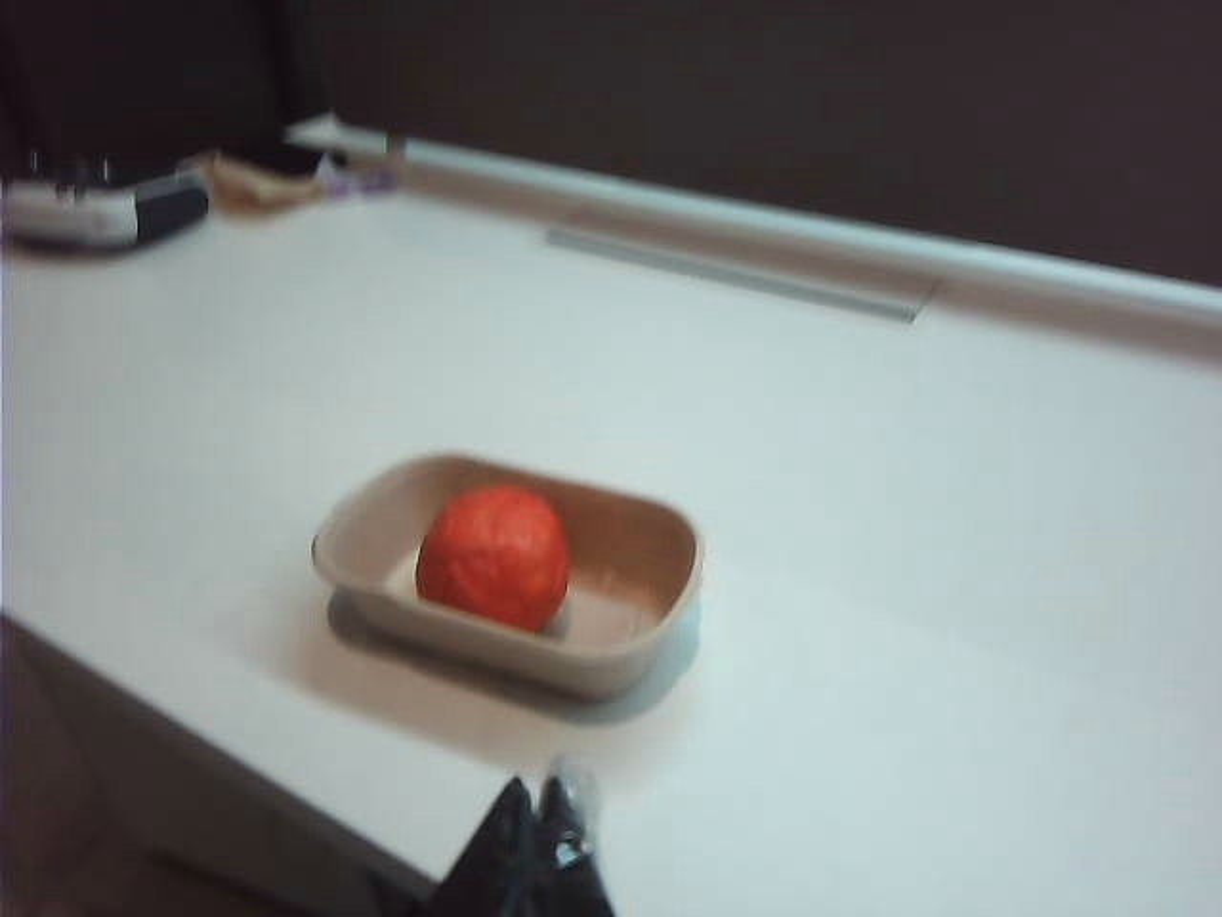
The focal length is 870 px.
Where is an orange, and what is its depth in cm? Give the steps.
Location: (493, 553)
Edge pixels: (431, 529), (567, 573)
Apparent size = sqrt((567 - 431)**2 + (573 - 529)**2) = 143 px
Physical size ~ 6.6 cm
Depth = focal length * physical size / apparent size = 870 * 6.6 / 143 = 40.2 cm
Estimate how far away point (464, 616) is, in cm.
38.2
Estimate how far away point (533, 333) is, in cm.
70.3
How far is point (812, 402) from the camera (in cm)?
61.5
